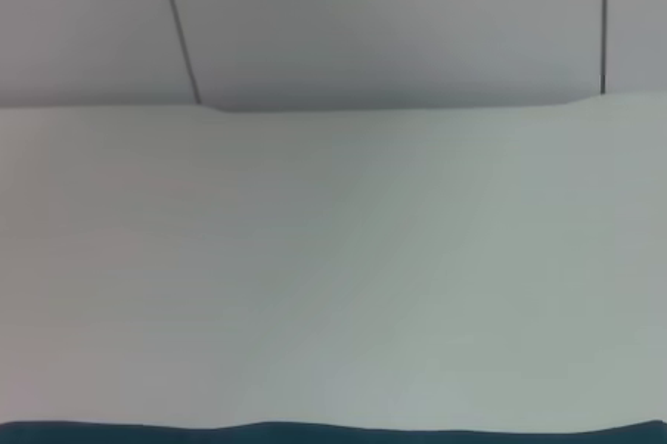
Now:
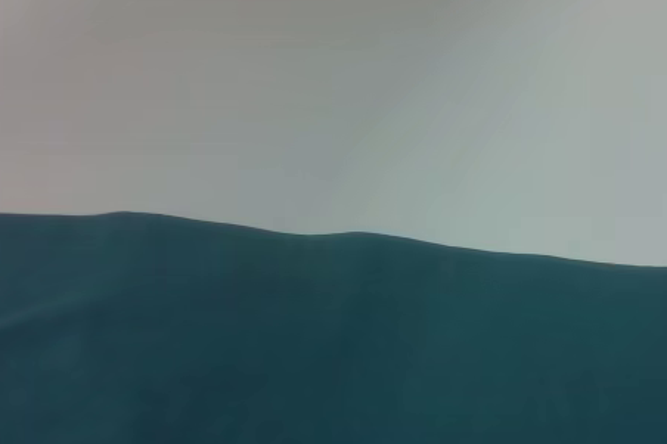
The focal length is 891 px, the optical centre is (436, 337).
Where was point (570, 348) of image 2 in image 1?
out of view
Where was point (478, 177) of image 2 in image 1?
[386, 349]
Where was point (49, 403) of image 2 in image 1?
out of view
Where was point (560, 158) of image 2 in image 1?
[467, 322]
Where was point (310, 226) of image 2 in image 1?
[213, 417]
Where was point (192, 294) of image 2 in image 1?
out of view
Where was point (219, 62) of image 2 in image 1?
[114, 247]
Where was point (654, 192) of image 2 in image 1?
[563, 351]
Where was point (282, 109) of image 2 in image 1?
[181, 292]
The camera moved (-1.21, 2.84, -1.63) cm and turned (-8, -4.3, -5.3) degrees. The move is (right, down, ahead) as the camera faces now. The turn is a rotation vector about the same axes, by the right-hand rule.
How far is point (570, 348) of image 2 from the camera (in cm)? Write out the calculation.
Same point in image 1: out of view, so can't triangulate
Estimated depth ≈ 41.0 cm
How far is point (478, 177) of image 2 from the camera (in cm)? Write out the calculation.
Same point in image 1: (386, 349)
Lens distortion: small
Without the rotation = (386, 349) rotated by (8, 4.3, 5.3) degrees = (458, 223)
Disparity in y = 223 - 177 = 46 px
Pixels from centre = 223 - 337 = -114 px
Depth = (focal length · move down - pixels from centre · move ahead) / disparity = (891 · 2.84 - (-114) · (-1.63)) / 46 = (2530.44 - 185.82) / 46 = 2344.62 / 46 = 51.0 cm
